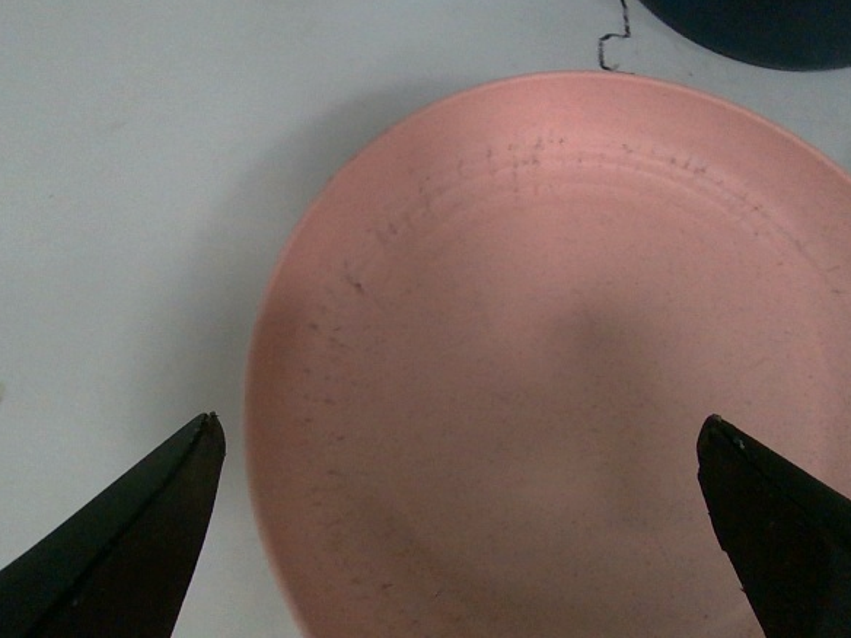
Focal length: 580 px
1. Would the gripper still be short of the pink plate at (557, 361) after advancing 0.037 m in the direction it points? Reply YES or NO.
YES
2. Sideways move to line up with the pink plate at (557, 361), please. In m, please.
0.047 m right
